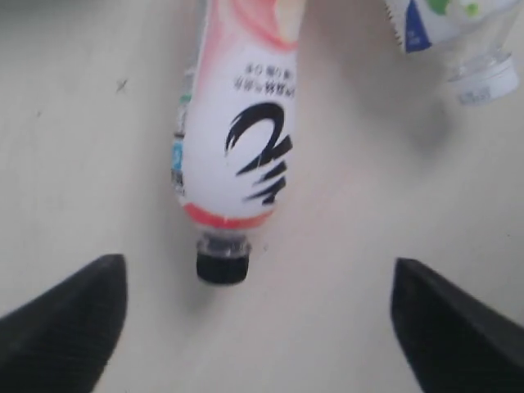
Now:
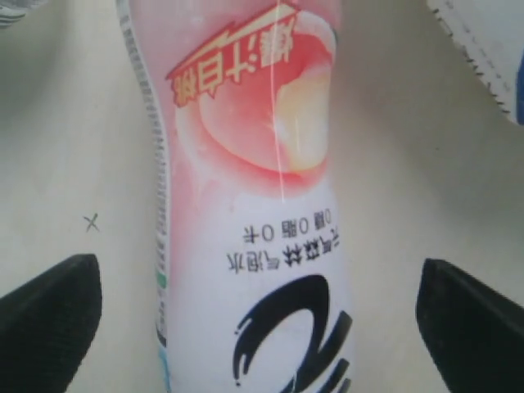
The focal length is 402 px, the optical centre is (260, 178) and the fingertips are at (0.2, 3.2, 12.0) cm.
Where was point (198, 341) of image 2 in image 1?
[208, 127]
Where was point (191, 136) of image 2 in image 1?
[226, 4]
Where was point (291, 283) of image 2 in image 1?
[265, 103]
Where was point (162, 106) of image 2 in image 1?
out of view
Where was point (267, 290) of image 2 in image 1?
[253, 102]
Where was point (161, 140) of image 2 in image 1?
[207, 5]
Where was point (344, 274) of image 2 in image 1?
[294, 116]
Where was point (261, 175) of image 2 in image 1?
[262, 35]
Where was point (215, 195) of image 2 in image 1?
[234, 42]
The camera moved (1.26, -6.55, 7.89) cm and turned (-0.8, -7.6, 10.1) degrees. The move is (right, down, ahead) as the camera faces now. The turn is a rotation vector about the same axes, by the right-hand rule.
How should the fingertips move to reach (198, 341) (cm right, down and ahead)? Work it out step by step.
In image 1: (208, 127)
Lens distortion: small
With the camera's turn undone = (208, 127) rotated by (0.8, 7.6, -10.1) degrees = (253, 127)
Parallax in y = 127 - 341 = -214 px
Pixels from centre = 127 - 178 = -51 px
Depth = (focal length * move down - pixels from centre * move ahead) / parallax = (402 * (-6.55) - (-51) * 7.89) / (-214) = (-2633.1 - (-402.39)) / (-214) = -2230.71 / (-214) = 10.4 cm
Right of the camera = (x - centre x) * depth / focal length = (198 - 260) * 10.4 / 402 = -1.6 cm
Down from the camera = (y - centre y) * depth / focal length = (341 - 178) * 10.4 / 402 = 4.2 cm
From the fingertips = (right, down, depth) - fingertips = (-1.6, 4.2, 10.4) - (0.2, 3.2, 12.0) = (-1.8, 1.0, -1.6) cm
Would closing now pinch that exact spot? yes
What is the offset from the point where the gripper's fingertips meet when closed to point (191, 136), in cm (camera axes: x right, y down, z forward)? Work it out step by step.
In image 1: (226, 4)
Lens distortion: small
With the camera's turn undone = (226, 4) rotated by (0.8, 7.6, -10.1) degrees = (249, 3)
Parallax in y = 3 - 136 = -133 px
Pixels from centre = 3 - 178 = -175 px
Depth = (focal length * move down - pixels from centre * move ahead) / parallax = (402 * (-6.55) - (-175) * 7.89) / (-133) = (-2633.1 - (-1380.75)) / (-133) = -1252.35 / (-133) = 9.4 cm
Right of the camera = (x - centre x) * depth / focal length = (191 - 260) * 9.4 / 402 = -1.6 cm
Down from the camera = (y - centre y) * depth / focal length = (136 - 178) * 9.4 / 402 = -1.0 cm
From the fingertips = (right, down, depth) - fingertips = (-1.6, -1.0, 9.4) - (0.2, 3.2, 12.0) = (-1.8, -4.2, -2.6) cm
Would closing now pinch that exact spot? no
